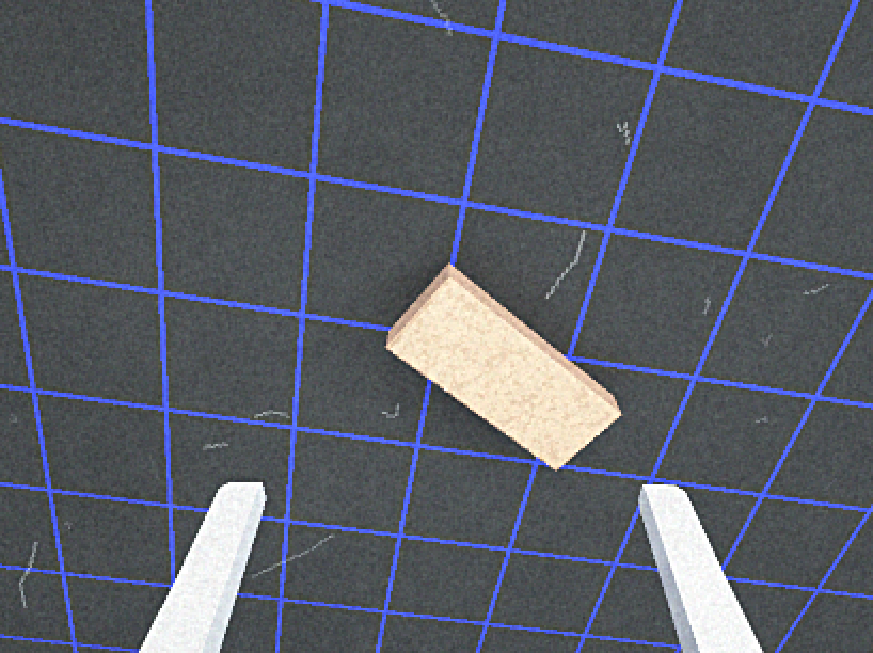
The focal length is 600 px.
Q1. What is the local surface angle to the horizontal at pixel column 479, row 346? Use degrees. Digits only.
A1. 0

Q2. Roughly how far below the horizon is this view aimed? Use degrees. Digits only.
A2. 65

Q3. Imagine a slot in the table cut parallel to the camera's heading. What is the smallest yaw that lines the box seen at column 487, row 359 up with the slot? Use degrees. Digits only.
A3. 51

